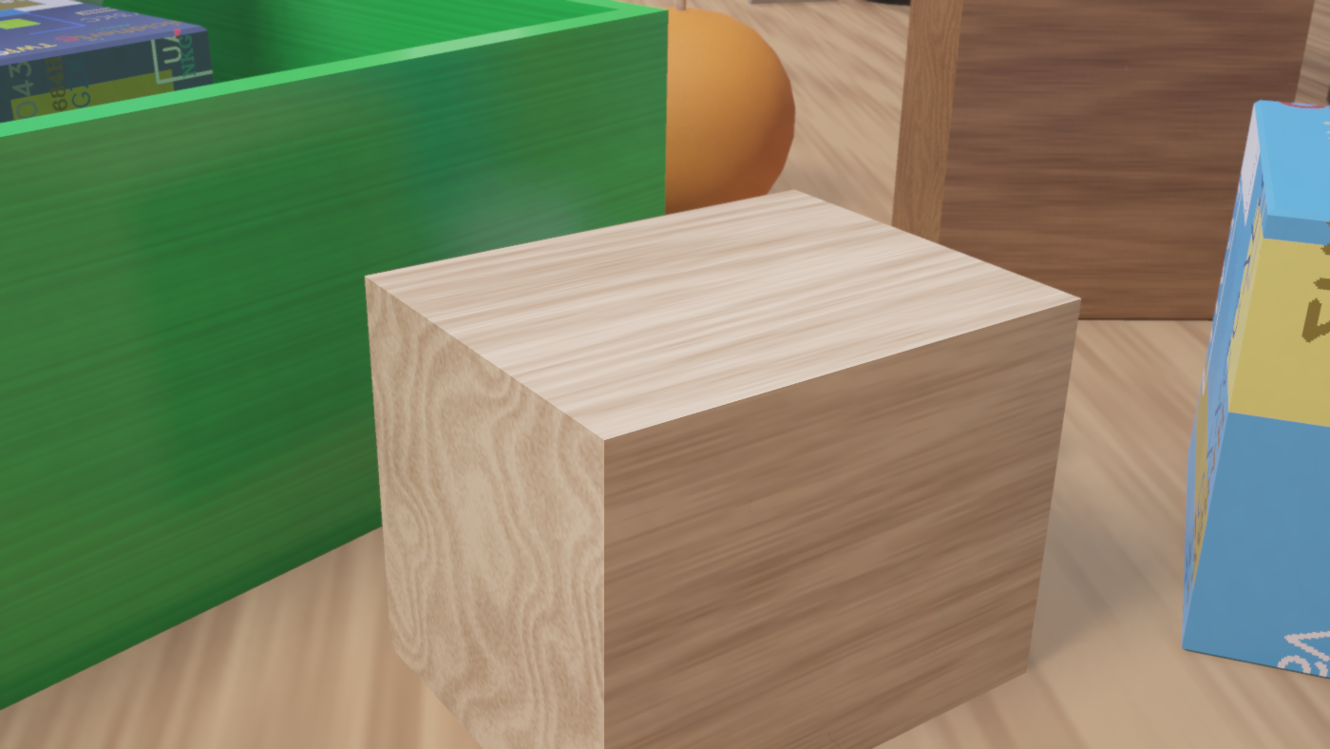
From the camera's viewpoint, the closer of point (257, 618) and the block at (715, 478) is the block at (715, 478).
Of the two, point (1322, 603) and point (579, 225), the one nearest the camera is point (1322, 603).
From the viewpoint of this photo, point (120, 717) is 18.8 centimeters away.
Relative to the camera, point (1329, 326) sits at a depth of 18.2 centimeters.
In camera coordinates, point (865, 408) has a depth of 16.1 centimeters.
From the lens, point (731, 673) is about 16.3 centimeters away.
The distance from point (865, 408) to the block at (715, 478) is 2.1 centimeters.
